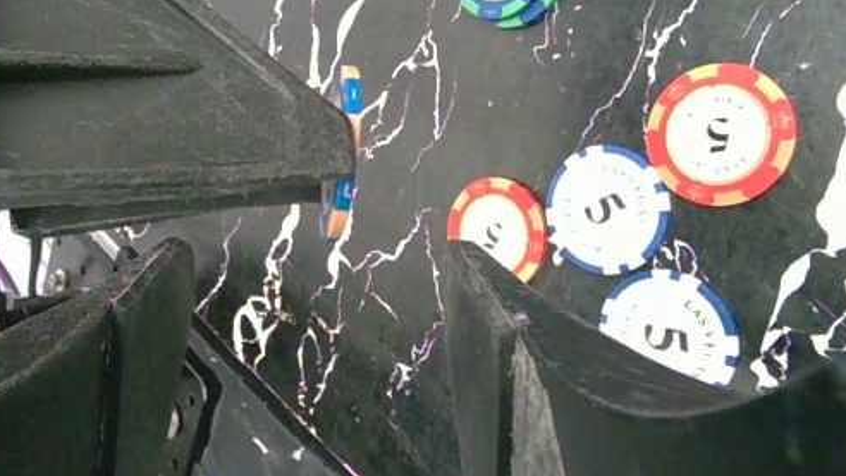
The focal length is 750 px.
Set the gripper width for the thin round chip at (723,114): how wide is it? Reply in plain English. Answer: Close to 39 millimetres.
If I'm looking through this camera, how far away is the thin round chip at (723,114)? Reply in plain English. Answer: It's about 205 millimetres away.
